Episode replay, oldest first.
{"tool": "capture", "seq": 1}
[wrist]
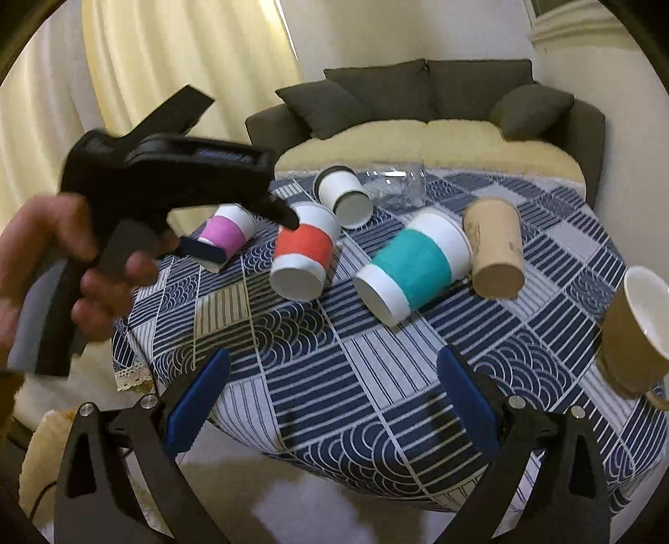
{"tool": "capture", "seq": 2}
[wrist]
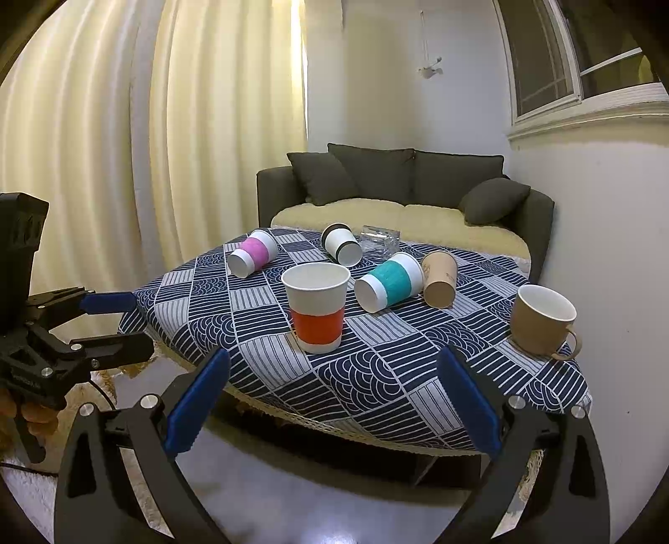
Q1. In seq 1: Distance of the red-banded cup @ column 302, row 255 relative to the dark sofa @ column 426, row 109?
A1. The red-banded cup @ column 302, row 255 lies at a distance from the dark sofa @ column 426, row 109 of about 1167 mm.

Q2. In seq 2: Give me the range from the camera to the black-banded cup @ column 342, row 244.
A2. Along the camera's viewing axis, the black-banded cup @ column 342, row 244 is 506 mm out.

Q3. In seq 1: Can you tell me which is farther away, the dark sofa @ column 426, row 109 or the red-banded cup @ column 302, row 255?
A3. Of the dark sofa @ column 426, row 109 and the red-banded cup @ column 302, row 255, the one farther from the camera is the dark sofa.

